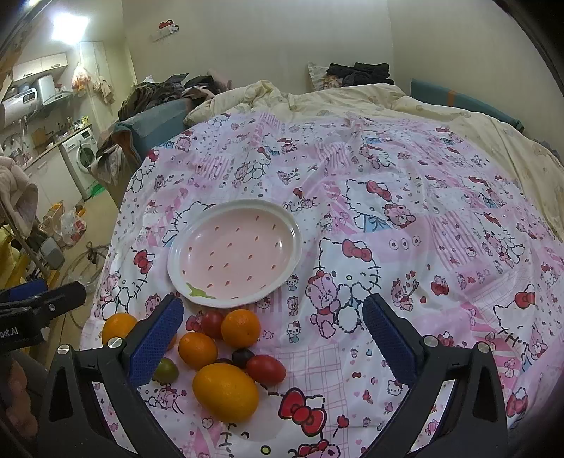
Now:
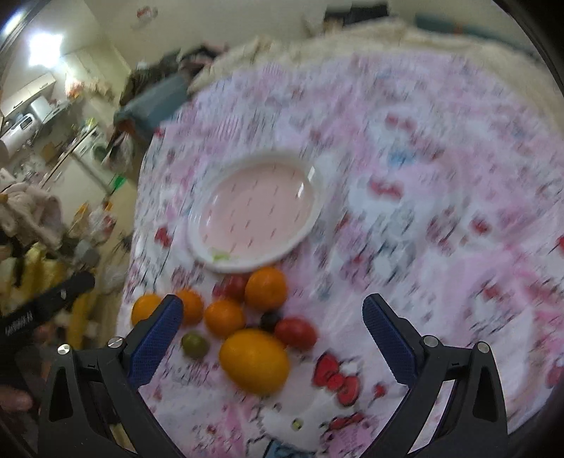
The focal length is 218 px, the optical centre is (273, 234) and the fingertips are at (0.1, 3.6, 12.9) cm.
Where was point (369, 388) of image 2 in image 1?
[331, 420]
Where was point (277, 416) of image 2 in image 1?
[245, 443]
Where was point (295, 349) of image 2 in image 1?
[262, 385]
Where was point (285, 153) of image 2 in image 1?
[270, 204]
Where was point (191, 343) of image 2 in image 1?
[163, 368]
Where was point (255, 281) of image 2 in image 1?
[232, 319]
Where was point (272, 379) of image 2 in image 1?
[244, 408]
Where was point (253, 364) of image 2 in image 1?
[228, 394]
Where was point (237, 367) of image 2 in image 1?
[212, 395]
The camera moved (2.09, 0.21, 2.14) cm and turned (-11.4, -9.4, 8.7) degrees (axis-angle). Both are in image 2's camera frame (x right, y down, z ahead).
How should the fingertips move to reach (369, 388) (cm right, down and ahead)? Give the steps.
Match in image 1: (331, 420)
Lens distortion: too large to triangulate
Estimated depth ≈ 12.2 cm
Right of the camera ≈ 7.2 cm
Down from the camera ≈ 11.5 cm
From the fingertips = (right, down, depth) - fingertips = (7.2, 11.5, 12.2) - (0.1, 3.6, 12.9) = (7.1, 7.9, -0.7) cm
Would closing now pinch that exact spot? no
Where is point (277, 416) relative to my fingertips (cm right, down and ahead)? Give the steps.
Match in image 1: (245, 443)
Lens distortion: too large to triangulate
Estimated depth ≈ 13.3 cm
Right of the camera ≈ 0.3 cm
Down from the camera ≈ 15.0 cm
From the fingertips = (right, down, depth) - fingertips = (0.3, 15.0, 13.3) - (0.1, 3.6, 12.9) = (0.2, 11.4, 0.4) cm
Would closing now pinch that exact spot? no
